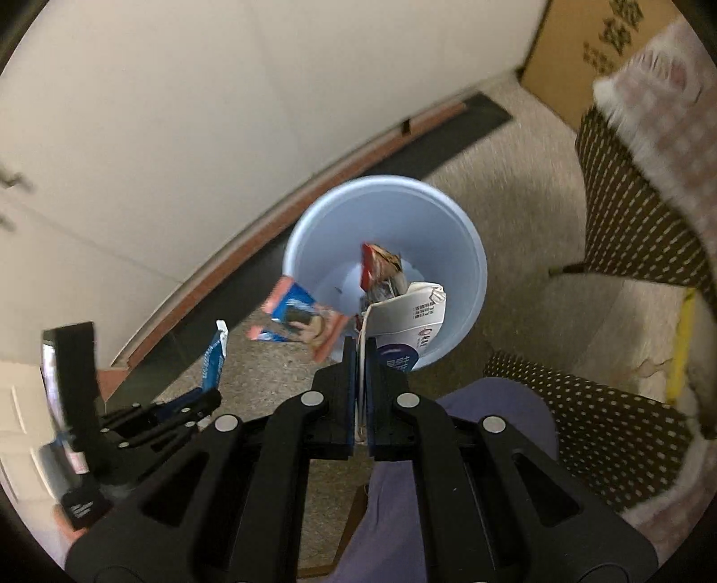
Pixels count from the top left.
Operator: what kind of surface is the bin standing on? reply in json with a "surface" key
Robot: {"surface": "speckled grey-beige floor"}
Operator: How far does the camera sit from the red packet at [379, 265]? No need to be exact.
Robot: 479 mm from the camera.
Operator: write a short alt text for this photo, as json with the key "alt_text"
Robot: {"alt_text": "black gripper holding a white carton over a light blue bin with wrappers in and around it"}
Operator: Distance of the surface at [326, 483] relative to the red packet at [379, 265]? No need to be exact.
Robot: ~484 mm
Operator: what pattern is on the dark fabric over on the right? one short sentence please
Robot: it's covered in small, light-coloured dots.
